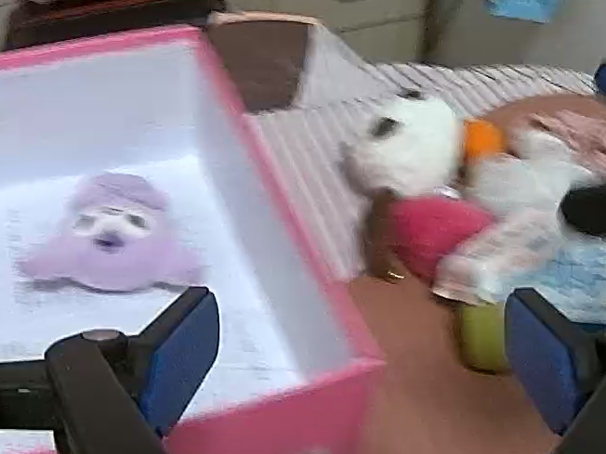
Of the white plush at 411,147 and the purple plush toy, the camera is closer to the purple plush toy.
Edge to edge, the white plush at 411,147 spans 7.1cm.
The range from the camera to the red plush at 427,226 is 42.3cm.
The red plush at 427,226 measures 5.3cm across.
